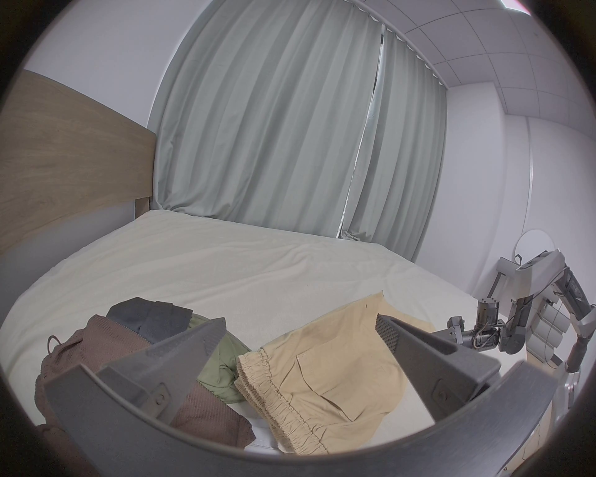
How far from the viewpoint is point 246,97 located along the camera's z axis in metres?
0.797

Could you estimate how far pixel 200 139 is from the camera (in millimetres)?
803

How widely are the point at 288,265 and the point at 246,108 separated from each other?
1011mm

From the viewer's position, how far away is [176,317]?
0.672ft

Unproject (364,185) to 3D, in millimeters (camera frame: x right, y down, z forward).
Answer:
(589, -474, 1324)

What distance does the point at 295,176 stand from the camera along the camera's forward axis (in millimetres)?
1093

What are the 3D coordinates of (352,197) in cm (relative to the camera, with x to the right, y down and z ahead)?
(46.7, -35.4, 132.1)

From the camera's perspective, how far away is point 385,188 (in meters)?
1.372

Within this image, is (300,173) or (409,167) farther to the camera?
(409,167)

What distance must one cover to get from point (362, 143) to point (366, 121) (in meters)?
0.216

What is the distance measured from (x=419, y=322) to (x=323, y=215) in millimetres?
1031

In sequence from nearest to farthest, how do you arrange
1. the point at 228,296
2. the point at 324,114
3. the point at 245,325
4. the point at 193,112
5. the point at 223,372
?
the point at 223,372 → the point at 245,325 → the point at 228,296 → the point at 193,112 → the point at 324,114

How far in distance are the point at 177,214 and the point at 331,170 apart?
109.6 cm

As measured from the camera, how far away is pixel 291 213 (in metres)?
1.195

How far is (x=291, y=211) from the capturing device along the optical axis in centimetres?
118.5

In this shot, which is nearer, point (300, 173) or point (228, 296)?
point (228, 296)

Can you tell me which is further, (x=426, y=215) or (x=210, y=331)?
(x=426, y=215)

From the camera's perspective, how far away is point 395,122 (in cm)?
115.2

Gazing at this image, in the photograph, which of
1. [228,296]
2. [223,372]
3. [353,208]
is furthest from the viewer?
[353,208]

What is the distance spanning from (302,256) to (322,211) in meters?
0.647

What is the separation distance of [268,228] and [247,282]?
72.6cm

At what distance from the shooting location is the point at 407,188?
4.845ft

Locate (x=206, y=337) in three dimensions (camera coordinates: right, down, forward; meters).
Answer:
(-0.046, 0.049, 0.066)
